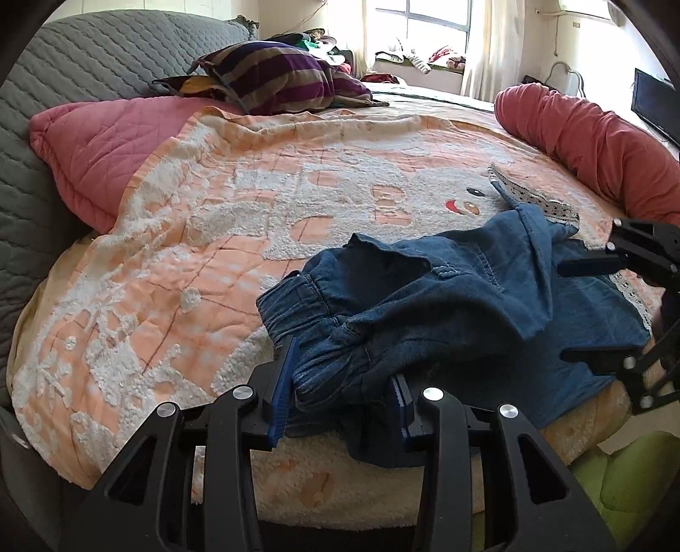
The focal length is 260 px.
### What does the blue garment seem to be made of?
It seems to be made of denim.

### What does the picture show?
Black robot grippers are at a bed with a peach and white cover, where a crumpled blue denim garment lies near pink and striped bedding.

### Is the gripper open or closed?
Open, around the fabric

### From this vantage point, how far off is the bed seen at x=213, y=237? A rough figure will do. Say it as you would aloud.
eleven inches

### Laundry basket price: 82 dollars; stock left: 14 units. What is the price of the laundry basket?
The laundry basket costs 82 dollars.

